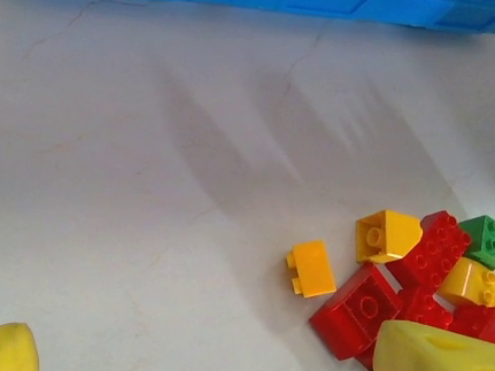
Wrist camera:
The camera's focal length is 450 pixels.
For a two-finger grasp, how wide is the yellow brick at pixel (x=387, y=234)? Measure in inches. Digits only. 1.6
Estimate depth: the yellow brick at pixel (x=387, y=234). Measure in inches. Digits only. 11.6
